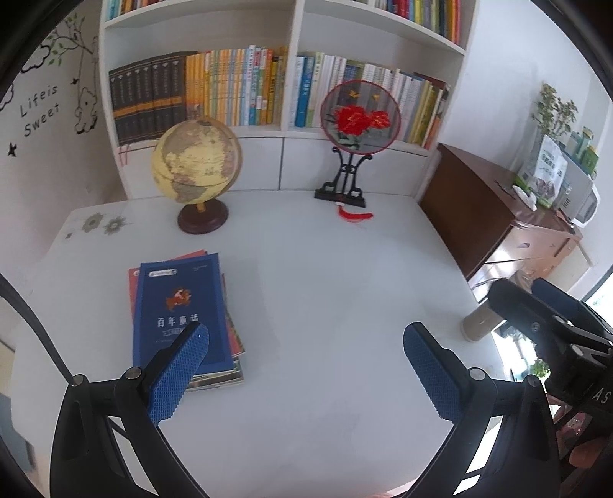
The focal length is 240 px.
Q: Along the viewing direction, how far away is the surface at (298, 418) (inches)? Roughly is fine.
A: approximately 12 in
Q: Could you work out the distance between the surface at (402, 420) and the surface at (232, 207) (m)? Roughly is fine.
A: approximately 0.63 m
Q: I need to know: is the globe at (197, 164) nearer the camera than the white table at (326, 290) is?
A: yes
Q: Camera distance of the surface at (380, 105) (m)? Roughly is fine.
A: approximately 0.46 m
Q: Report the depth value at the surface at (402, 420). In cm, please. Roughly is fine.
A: approximately 31 cm
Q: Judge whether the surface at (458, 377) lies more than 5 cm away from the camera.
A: yes
